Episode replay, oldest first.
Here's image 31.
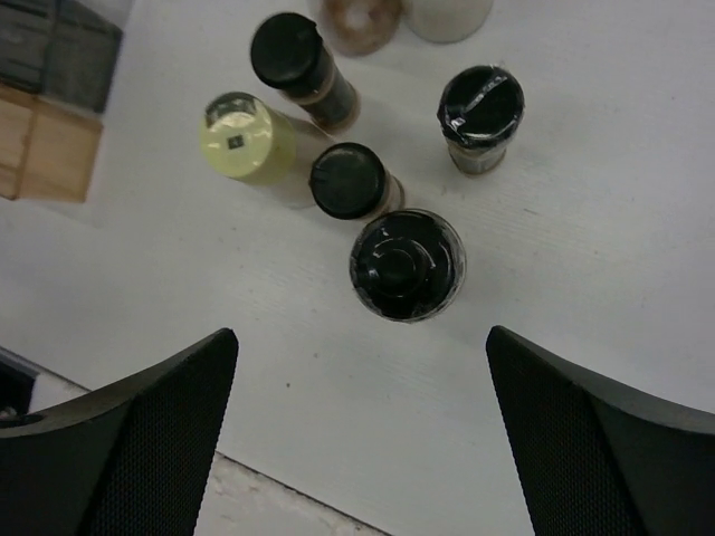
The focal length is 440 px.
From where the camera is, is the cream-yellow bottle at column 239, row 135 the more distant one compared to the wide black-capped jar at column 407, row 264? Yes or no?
Yes
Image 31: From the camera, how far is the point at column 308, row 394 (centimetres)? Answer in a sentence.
The range from the camera to the point at column 308, row 394 is 35.2 cm.
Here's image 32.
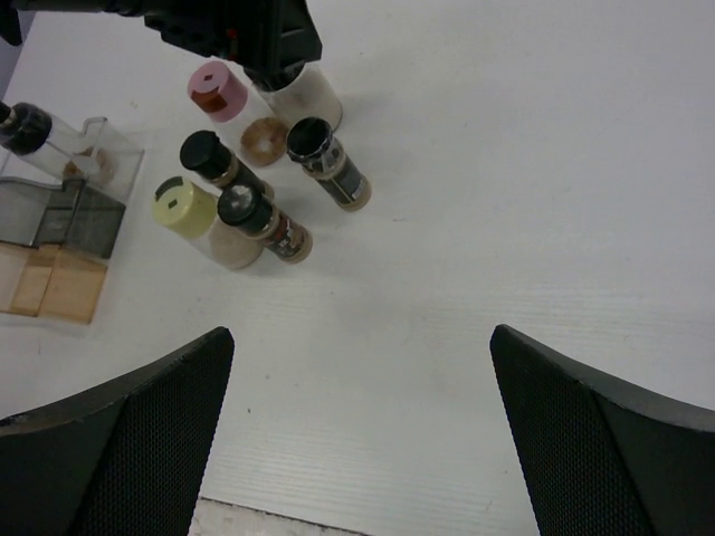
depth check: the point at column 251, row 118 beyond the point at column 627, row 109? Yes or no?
Yes
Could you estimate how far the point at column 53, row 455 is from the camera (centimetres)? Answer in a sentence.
Relative to the camera, the point at column 53, row 455 sits at a depth of 6.5 cm.
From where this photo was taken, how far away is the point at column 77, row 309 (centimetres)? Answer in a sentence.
The point at column 77, row 309 sits 49.2 cm from the camera.
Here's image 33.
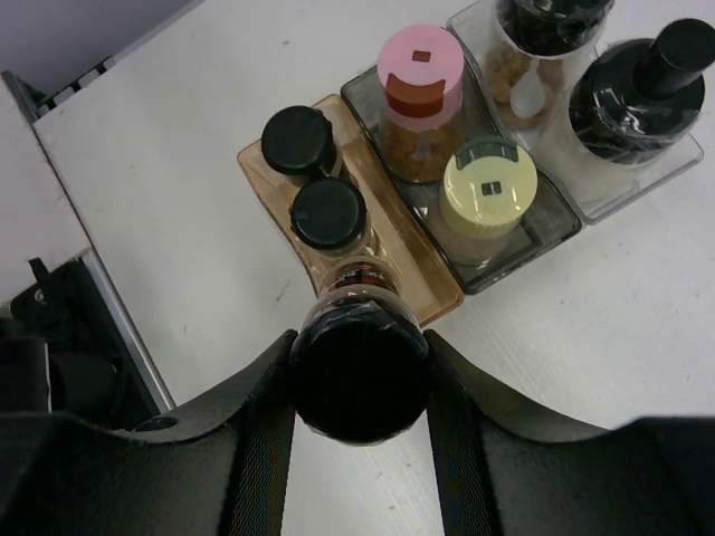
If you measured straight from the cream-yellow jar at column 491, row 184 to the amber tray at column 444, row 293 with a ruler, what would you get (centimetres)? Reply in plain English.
Straight-line distance, the cream-yellow jar at column 491, row 184 to the amber tray at column 444, row 293: 7.6 cm.
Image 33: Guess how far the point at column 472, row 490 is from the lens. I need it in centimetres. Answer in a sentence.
The depth at the point at column 472, row 490 is 7.7 cm.
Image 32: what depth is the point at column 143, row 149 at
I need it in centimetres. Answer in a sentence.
The point at column 143, row 149 lies at roughly 56.3 cm from the camera.
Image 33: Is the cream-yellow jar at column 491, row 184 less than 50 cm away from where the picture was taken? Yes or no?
Yes
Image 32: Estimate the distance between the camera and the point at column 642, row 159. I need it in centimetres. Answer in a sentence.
By my estimate, the point at column 642, row 159 is 35.9 cm from the camera.
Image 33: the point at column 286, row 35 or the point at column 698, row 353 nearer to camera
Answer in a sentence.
Between the point at column 286, row 35 and the point at column 698, row 353, the one more in the foreground is the point at column 698, row 353.
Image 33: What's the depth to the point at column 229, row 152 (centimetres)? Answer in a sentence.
Along the camera's viewing axis, the point at column 229, row 152 is 36.1 cm out.
